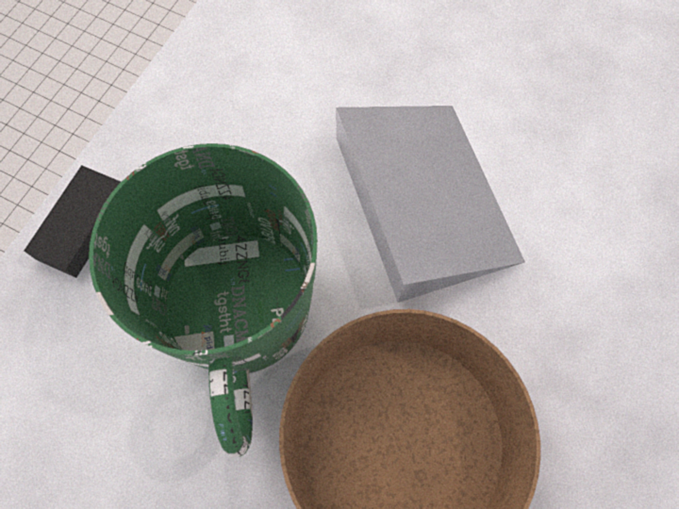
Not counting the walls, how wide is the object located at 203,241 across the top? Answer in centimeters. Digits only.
9.3
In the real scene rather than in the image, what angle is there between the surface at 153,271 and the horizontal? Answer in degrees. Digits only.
85
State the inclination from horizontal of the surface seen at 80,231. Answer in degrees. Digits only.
0
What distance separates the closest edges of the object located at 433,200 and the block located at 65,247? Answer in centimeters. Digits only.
13.3
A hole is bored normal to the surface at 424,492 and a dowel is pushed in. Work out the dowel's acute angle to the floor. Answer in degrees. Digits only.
90
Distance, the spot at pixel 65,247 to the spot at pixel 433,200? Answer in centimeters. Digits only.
21.2
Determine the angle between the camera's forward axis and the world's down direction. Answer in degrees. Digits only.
21
